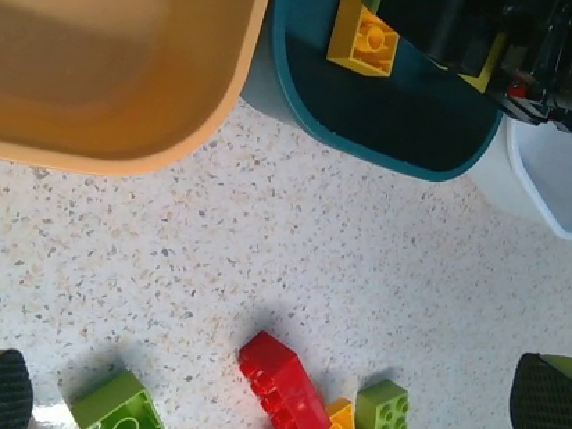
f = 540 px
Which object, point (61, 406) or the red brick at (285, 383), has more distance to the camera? It's the red brick at (285, 383).
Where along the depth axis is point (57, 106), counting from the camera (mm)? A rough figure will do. Roughly 213 mm.
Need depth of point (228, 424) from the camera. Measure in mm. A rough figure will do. I'd estimate 316 mm.
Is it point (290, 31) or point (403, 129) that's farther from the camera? That's point (403, 129).
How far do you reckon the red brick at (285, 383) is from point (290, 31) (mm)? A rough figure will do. My estimate is 185 mm.
